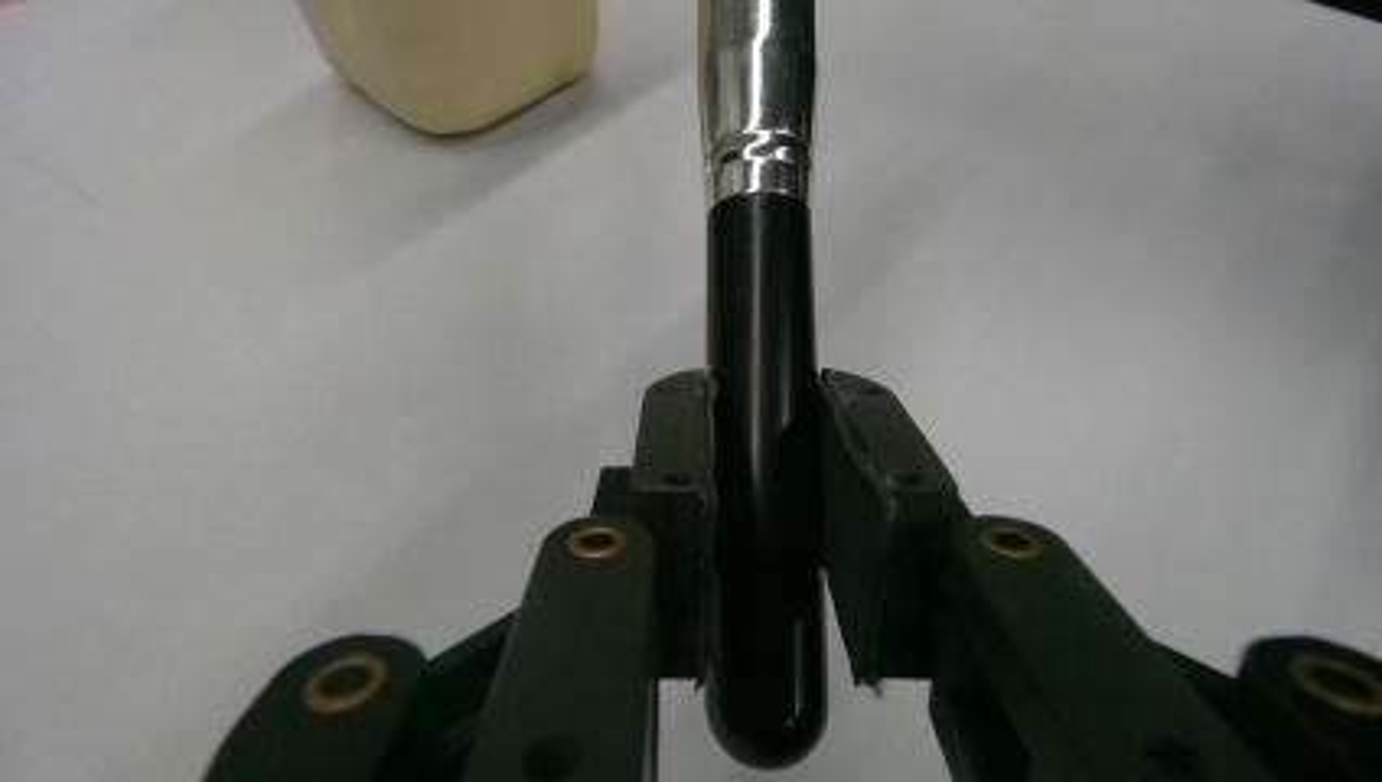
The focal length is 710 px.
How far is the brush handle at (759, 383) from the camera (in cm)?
9.1
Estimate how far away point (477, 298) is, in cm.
20.7
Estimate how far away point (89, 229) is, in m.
0.218
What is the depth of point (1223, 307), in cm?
21.4
